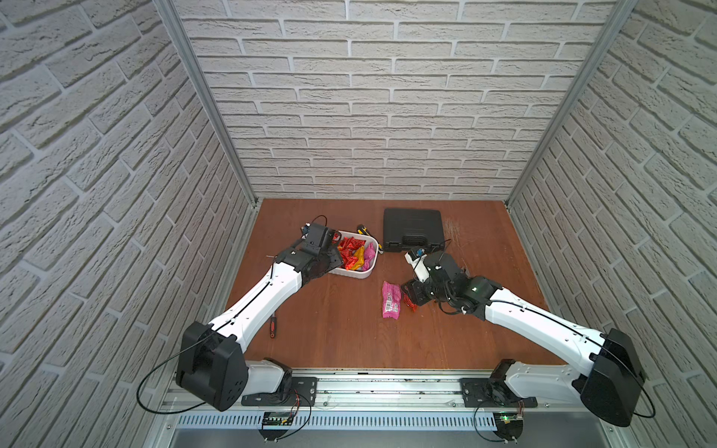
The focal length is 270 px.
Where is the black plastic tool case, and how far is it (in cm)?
(404, 229), 107.6 cm
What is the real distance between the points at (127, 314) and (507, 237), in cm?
123.4
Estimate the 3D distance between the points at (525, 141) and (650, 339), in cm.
72.0
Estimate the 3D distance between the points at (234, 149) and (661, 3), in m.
1.292
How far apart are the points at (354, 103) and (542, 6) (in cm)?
57.6
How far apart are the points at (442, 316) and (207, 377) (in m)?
0.691
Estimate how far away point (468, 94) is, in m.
0.896
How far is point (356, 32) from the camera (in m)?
0.762
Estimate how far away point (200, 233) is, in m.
0.888
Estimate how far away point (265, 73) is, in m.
0.851
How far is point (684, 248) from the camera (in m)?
0.575
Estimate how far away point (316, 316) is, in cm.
90.5
